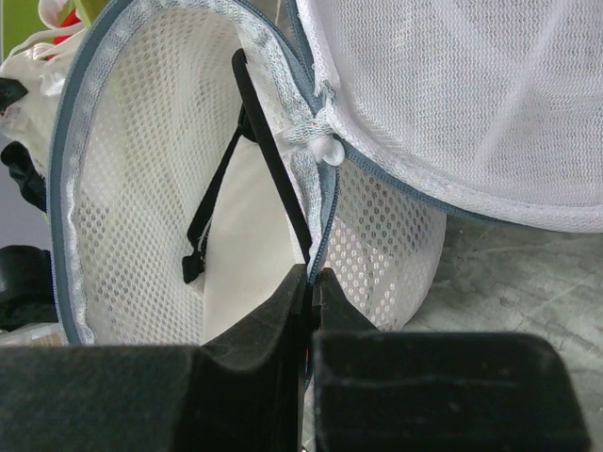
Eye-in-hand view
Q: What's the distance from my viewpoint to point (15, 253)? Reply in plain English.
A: The depth of point (15, 253) is 47.6 centimetres.
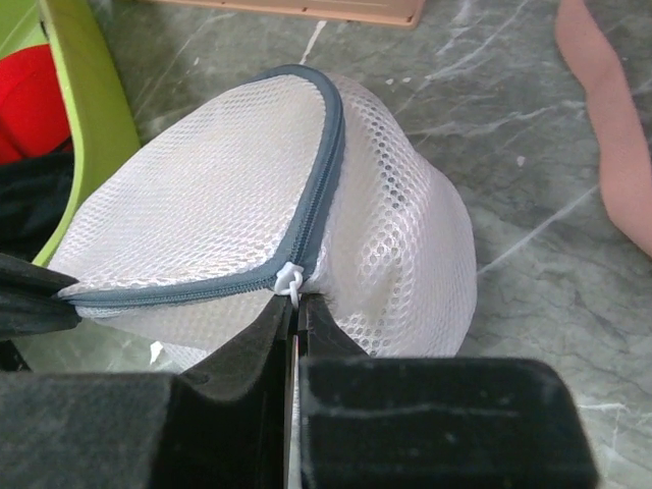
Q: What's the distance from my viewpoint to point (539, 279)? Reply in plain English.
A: The depth of point (539, 279) is 22.0 centimetres.
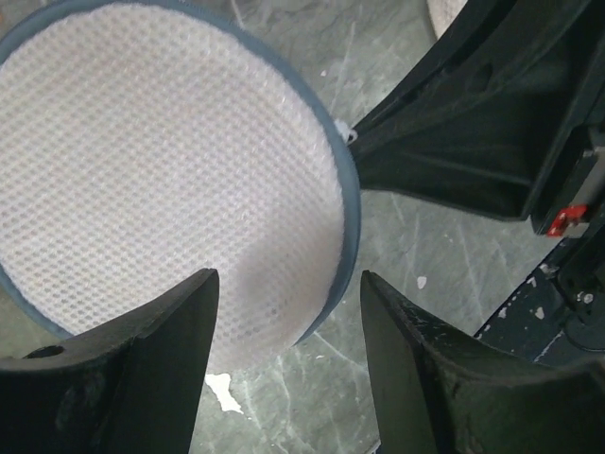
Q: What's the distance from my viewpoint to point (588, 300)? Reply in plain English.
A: The depth of point (588, 300) is 37.2 centimetres.
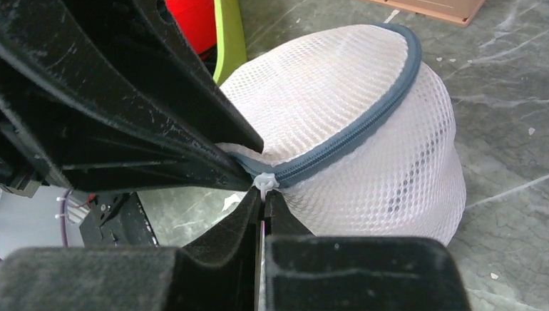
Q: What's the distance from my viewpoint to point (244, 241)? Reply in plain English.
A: The depth of point (244, 241) is 8.4 centimetres.
